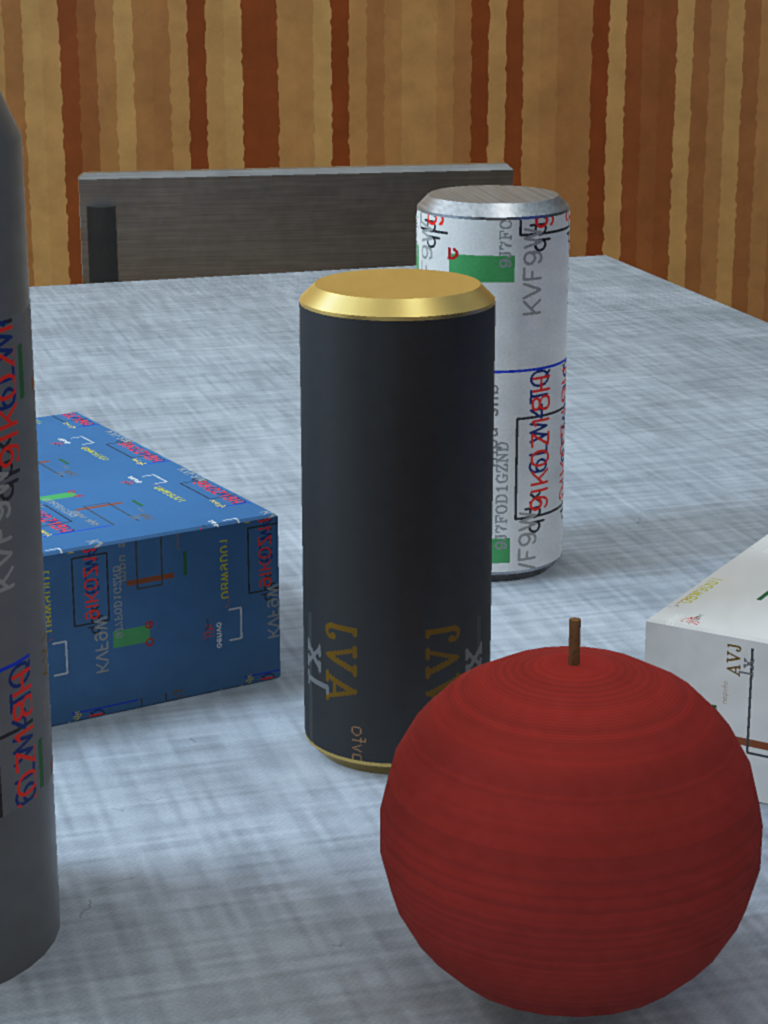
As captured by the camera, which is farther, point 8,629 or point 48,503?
point 48,503

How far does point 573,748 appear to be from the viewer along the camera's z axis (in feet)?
1.416

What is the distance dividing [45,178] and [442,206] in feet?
10.054

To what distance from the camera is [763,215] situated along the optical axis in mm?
3916

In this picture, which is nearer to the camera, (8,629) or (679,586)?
(8,629)

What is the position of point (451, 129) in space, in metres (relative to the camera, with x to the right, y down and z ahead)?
(0.120, -0.681, 3.776)

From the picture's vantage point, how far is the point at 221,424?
968mm

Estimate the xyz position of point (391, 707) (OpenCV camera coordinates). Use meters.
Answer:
(0.002, 0.053, 0.580)

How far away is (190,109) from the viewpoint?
369.2 centimetres

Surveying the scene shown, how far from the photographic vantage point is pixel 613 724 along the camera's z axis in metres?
0.436

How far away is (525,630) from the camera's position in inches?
27.66

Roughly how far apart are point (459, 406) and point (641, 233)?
11.128 ft

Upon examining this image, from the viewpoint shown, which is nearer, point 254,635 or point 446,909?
point 446,909

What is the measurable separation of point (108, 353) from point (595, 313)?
0.286m

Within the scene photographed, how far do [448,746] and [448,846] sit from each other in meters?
0.021

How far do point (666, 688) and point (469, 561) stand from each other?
0.434 ft

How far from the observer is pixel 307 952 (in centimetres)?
49.2

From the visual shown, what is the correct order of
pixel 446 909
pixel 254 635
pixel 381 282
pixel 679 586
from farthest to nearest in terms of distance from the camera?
pixel 679 586, pixel 254 635, pixel 381 282, pixel 446 909

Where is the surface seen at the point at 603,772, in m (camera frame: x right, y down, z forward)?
(0.044, 0.053, 0.429)

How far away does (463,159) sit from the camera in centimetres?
379.5

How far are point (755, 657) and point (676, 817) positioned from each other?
138mm

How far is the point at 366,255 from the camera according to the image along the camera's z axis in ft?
6.783

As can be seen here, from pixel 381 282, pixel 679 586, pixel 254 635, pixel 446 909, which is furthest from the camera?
pixel 679 586
